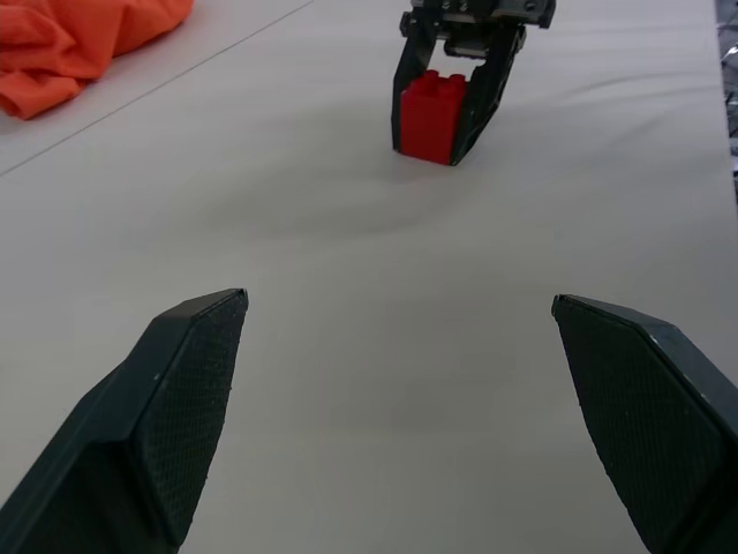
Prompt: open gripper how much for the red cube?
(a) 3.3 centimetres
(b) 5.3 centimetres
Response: (a)

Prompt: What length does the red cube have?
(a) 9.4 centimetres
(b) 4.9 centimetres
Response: (b)

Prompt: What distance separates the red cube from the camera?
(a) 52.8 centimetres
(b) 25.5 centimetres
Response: (b)

